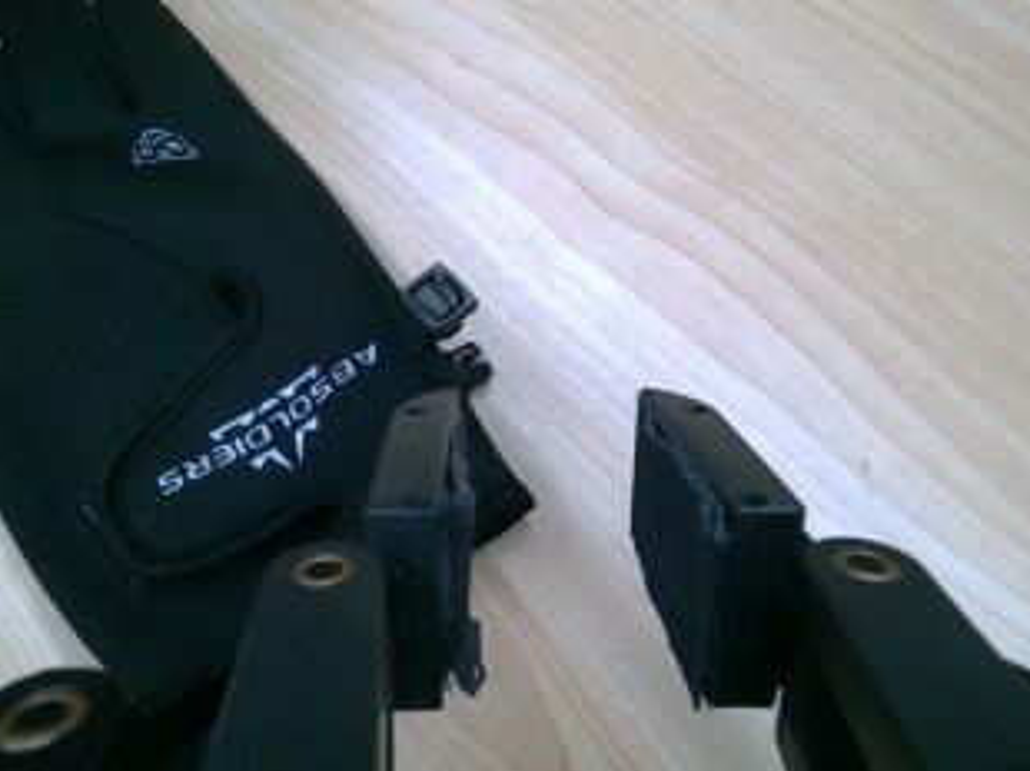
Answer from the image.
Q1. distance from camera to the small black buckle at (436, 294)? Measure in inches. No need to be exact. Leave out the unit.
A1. 6

